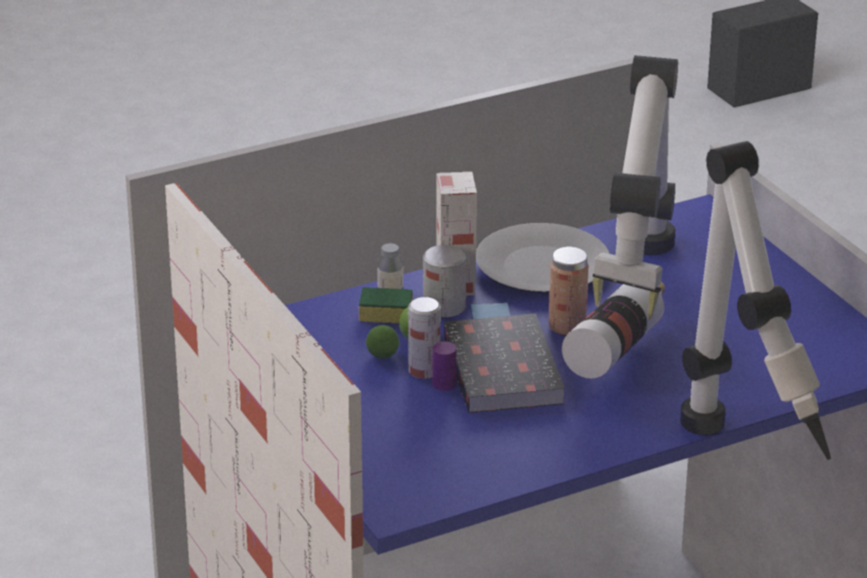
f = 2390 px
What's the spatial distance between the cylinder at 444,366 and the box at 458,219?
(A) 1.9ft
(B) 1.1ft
B

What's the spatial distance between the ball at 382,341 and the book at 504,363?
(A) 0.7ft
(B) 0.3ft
A

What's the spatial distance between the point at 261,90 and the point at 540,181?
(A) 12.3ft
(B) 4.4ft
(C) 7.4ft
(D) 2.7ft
C

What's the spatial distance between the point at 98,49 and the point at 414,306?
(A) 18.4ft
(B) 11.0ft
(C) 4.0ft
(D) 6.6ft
B

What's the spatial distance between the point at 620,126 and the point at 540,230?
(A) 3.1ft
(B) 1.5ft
B

